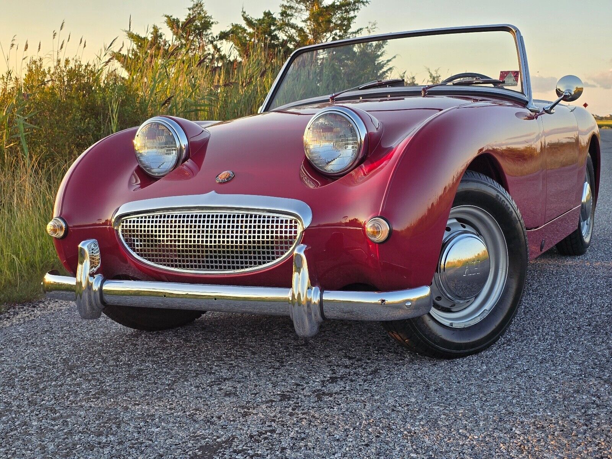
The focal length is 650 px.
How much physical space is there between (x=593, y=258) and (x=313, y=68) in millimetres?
2285

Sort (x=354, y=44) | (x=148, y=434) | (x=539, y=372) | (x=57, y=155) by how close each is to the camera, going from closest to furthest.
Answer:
(x=148, y=434)
(x=539, y=372)
(x=354, y=44)
(x=57, y=155)

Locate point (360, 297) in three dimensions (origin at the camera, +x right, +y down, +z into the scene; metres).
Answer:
(0.18, 0.22, 2.07)

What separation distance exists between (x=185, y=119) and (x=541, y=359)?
5.62 feet

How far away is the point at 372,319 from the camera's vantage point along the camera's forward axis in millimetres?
2100

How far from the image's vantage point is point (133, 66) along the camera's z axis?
6633 millimetres

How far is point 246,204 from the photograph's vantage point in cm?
224

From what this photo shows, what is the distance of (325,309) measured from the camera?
211 centimetres

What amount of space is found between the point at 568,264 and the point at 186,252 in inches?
112

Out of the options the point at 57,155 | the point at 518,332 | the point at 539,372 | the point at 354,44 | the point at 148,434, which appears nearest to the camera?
the point at 148,434

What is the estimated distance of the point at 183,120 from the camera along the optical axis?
2.75 metres

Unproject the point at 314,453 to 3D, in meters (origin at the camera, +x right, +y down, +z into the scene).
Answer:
(0.02, 0.62, 1.81)

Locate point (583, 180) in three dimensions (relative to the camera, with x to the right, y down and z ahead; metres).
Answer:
(1.71, -0.30, 4.00)

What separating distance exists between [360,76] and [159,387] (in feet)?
7.34

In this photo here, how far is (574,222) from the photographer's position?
393 centimetres

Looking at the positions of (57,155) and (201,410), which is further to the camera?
(57,155)

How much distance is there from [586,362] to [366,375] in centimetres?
84

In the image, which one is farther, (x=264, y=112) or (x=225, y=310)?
(x=264, y=112)

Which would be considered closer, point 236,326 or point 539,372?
point 539,372

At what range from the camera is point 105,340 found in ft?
9.76

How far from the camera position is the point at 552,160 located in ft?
10.7

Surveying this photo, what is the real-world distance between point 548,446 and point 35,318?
2.70m

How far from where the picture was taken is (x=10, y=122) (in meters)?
5.90
